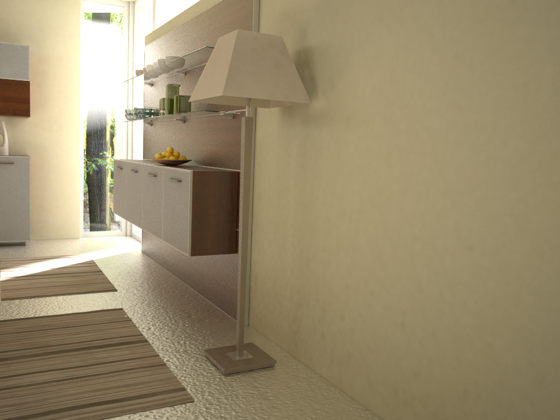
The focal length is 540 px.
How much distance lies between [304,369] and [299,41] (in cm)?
182

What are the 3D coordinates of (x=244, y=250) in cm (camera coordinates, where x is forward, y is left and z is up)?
(297, 20, -22)

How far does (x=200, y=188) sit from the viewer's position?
3570 millimetres

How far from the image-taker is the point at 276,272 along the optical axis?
3.31 meters

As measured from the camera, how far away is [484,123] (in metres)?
1.90

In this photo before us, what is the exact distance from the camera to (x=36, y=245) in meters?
6.22

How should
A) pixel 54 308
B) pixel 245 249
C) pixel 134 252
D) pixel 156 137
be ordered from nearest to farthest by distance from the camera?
pixel 245 249, pixel 54 308, pixel 156 137, pixel 134 252

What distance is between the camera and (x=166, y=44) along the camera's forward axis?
513 centimetres

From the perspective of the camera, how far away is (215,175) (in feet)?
11.8

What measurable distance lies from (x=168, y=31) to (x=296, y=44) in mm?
2562

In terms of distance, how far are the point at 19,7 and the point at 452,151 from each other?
590cm

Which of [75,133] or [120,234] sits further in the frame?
[120,234]

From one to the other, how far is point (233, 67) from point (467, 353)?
5.45 feet

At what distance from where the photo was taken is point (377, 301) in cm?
245

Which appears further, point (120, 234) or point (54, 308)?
point (120, 234)

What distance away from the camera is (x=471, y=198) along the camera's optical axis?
196 cm

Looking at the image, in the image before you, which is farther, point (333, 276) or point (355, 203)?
point (333, 276)

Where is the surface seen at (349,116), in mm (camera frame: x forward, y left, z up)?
(2609, -338, 453)

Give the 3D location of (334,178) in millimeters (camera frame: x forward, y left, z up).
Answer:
(2735, -277, 159)

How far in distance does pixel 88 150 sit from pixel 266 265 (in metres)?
4.27

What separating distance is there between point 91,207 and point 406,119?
18.1 feet

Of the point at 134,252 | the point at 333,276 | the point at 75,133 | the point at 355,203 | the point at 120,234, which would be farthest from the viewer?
the point at 120,234

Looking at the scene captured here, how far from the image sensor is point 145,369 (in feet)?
9.47
